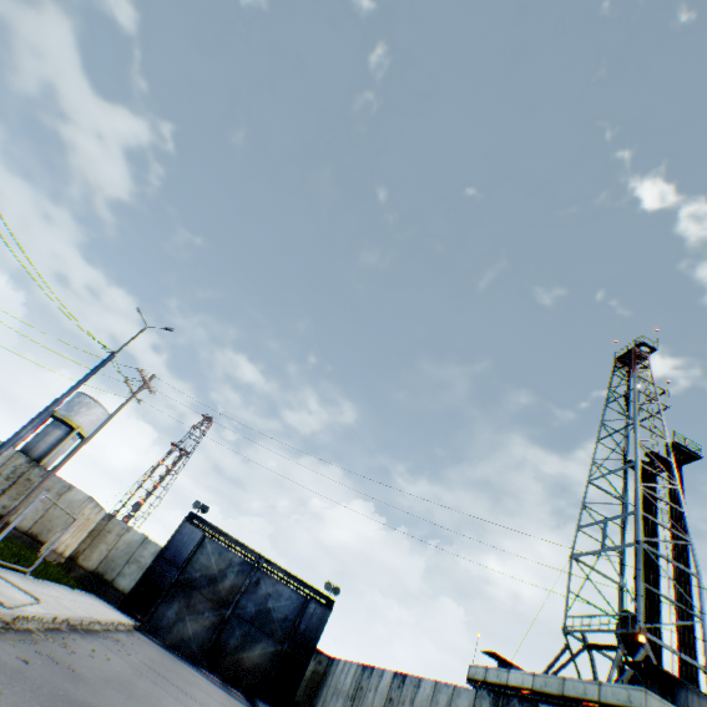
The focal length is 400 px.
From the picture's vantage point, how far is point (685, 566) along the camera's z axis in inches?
975

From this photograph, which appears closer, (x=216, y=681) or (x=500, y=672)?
(x=216, y=681)

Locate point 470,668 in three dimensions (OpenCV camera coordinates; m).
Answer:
(7.46, 20.18, 25.22)

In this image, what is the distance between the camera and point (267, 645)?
23368mm

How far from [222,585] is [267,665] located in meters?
5.08

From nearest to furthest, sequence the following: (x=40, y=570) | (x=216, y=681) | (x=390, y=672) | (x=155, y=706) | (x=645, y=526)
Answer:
(x=155, y=706)
(x=390, y=672)
(x=40, y=570)
(x=216, y=681)
(x=645, y=526)

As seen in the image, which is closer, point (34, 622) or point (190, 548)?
point (34, 622)

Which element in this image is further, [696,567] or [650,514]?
[650,514]

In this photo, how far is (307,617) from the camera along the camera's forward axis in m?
24.6

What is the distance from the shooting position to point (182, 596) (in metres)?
23.6

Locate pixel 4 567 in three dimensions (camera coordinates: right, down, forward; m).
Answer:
(-12.07, 7.45, 13.72)

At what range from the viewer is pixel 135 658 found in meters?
12.9

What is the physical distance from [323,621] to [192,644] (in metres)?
7.60

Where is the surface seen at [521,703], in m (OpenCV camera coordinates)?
(3.72, 7.78, 8.74)

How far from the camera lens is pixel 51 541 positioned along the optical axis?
67.6 feet

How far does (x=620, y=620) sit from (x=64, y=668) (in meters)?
28.3

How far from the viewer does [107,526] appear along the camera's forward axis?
80.1 ft

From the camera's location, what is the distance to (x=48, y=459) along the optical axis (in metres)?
38.4

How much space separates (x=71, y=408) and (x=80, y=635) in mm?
36407

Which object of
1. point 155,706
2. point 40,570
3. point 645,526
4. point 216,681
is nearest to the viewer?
point 155,706

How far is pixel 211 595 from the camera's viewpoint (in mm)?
23993

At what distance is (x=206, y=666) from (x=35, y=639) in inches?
700

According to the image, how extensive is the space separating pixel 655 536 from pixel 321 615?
23.7 meters
